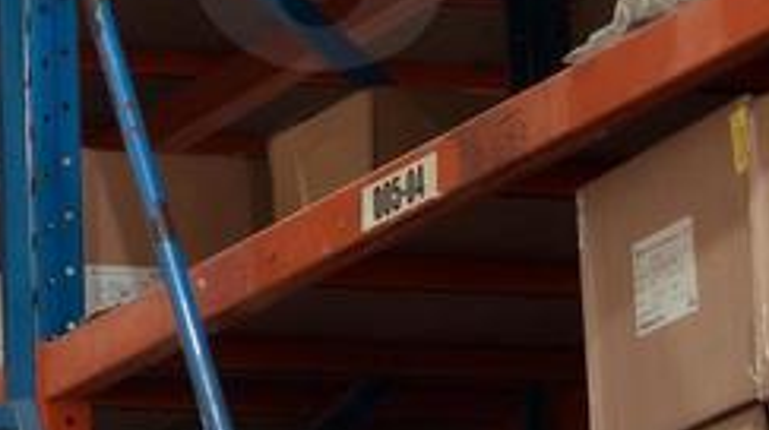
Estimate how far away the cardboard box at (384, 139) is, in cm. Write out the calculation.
Edge pixels: (269, 214), (486, 95)
Actual span ≈ 38.2 cm
Span in pixels = √((486 - 269)² + (214 - 95)²) = 247 px
Focal length ≈ 4550 px
Depth = focal length × actual span / span in pixels = 4550 × 38.2 / 247 = 703.7 cm
